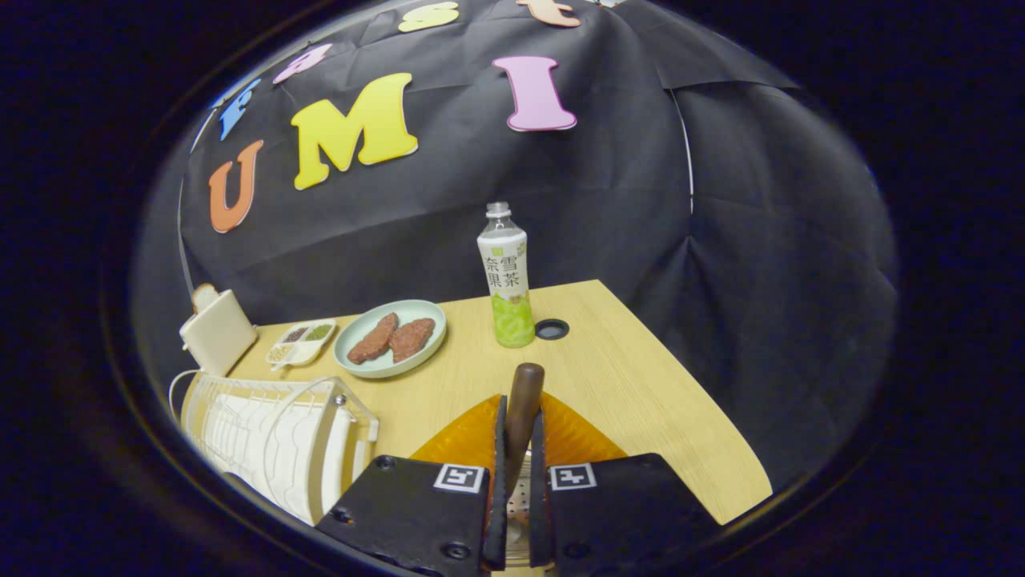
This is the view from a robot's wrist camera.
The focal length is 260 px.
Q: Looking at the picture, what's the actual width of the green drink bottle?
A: 0.046 metres
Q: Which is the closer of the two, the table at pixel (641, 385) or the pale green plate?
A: the table
